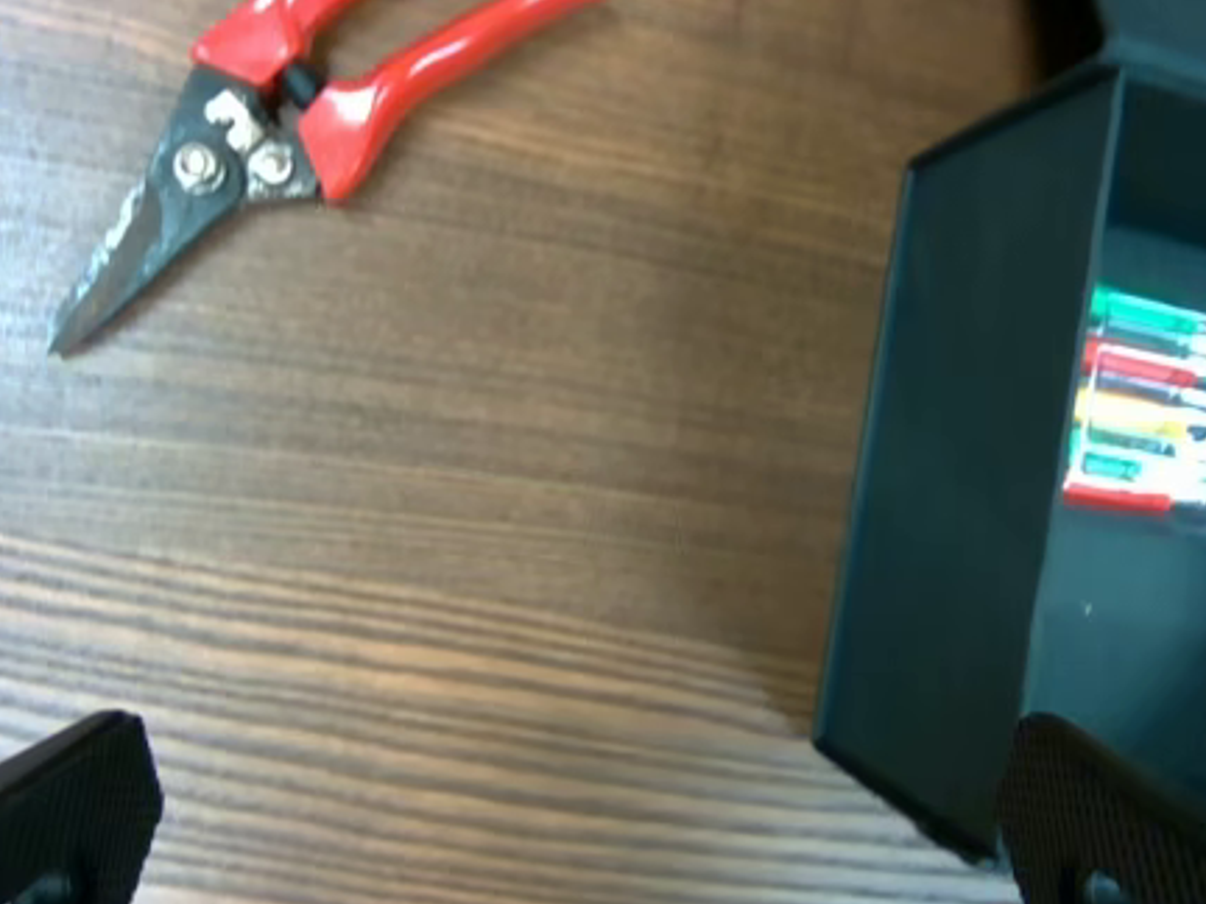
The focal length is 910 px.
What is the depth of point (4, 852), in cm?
7.2
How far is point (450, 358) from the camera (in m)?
0.25
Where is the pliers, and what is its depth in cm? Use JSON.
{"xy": [277, 135], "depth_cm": 22.8}
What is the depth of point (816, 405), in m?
0.27
